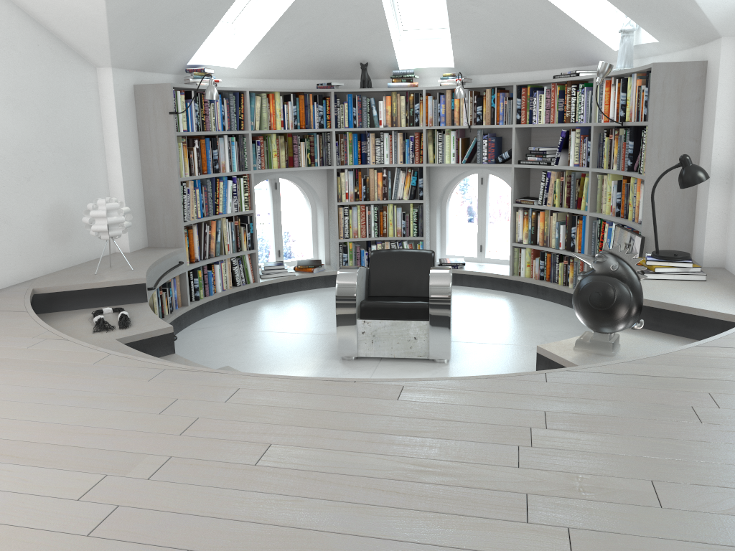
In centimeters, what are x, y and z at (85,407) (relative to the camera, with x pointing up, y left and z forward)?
(-55, 102, 230)

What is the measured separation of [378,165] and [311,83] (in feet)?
3.67

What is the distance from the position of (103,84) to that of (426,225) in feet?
11.1

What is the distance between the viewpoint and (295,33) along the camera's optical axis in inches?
234

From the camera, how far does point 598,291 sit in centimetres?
309

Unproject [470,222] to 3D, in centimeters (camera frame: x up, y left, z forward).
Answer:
(159, -476, 2943)

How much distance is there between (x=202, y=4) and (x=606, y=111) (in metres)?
3.33

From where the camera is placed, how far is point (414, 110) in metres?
6.60

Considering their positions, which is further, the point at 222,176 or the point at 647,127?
the point at 222,176

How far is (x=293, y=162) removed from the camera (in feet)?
21.3

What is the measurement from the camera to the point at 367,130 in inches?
258

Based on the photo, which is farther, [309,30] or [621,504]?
[309,30]

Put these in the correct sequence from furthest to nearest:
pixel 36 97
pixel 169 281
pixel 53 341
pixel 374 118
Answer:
pixel 374 118
pixel 169 281
pixel 36 97
pixel 53 341

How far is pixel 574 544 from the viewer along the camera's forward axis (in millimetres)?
1495

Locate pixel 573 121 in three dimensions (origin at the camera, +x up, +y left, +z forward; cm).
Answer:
(119, -181, 559)

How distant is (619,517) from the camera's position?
5.22ft

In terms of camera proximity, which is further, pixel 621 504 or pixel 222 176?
pixel 222 176

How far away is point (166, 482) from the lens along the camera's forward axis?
1.80 metres

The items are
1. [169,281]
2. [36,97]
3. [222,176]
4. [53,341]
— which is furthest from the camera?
[222,176]

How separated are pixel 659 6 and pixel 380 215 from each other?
339 centimetres

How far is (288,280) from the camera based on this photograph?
6562mm

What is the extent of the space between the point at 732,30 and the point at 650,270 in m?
1.55

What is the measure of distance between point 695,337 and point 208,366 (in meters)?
3.15
